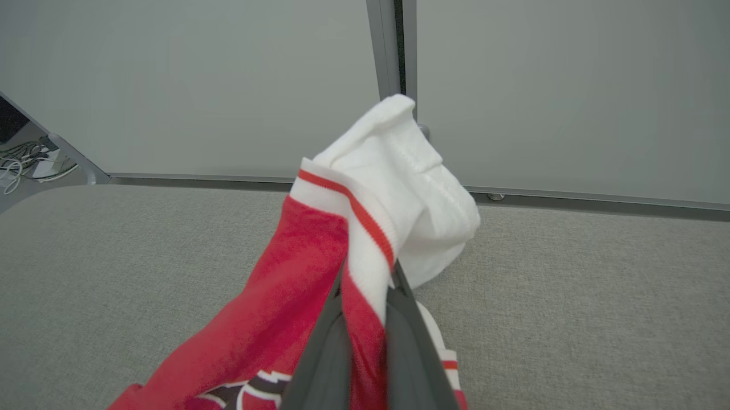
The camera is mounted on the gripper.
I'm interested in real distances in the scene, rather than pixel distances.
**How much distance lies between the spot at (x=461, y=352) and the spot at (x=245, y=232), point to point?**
approx. 0.197 m

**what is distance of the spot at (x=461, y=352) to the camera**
approx. 0.165 m

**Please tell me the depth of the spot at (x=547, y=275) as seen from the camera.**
approx. 0.189 m

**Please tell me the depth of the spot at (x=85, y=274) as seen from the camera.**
approx. 0.248 m

